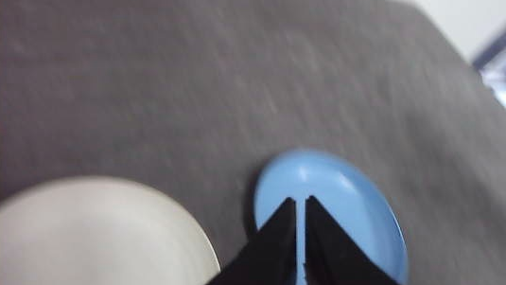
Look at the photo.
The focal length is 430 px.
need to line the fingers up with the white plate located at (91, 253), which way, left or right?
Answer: Left.
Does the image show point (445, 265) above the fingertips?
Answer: No.
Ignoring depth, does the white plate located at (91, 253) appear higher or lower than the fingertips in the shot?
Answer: Lower.
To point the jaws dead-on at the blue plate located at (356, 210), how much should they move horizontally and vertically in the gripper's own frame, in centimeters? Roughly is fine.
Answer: 7 centimeters to the right / 25 centimeters down.
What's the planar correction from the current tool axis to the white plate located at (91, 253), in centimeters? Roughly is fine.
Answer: 18 centimeters to the left / 17 centimeters down.
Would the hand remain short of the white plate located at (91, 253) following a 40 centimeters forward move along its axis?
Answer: No.
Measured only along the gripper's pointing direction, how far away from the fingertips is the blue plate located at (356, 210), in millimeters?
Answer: About 363 millimeters.
